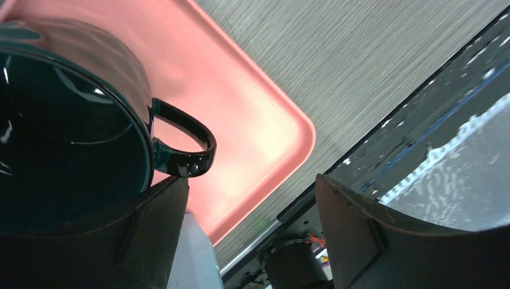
The dark green mug: nearer than 57 mm to the end effector's fingertips? Reply YES or NO. Answer: NO
how much further forward from fingertips to the pink tray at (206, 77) Answer: Still 76 mm.
What lateral offset do the fingertips have to make up to be aligned with the pink tray? Answer: Just about 32 mm to the left.
